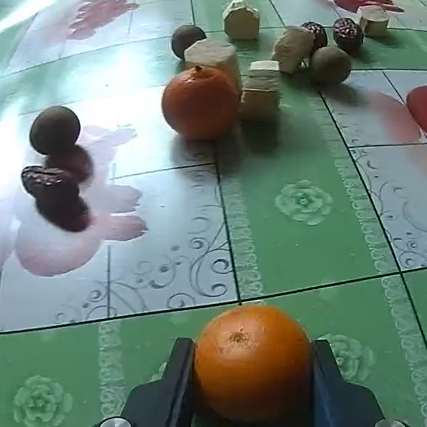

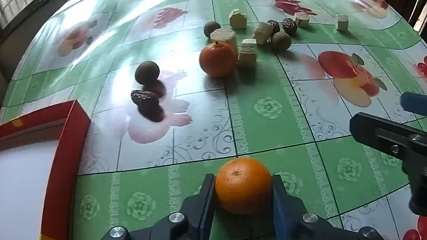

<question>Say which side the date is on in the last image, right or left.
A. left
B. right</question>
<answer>A</answer>
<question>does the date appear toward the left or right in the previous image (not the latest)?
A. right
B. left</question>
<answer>B</answer>
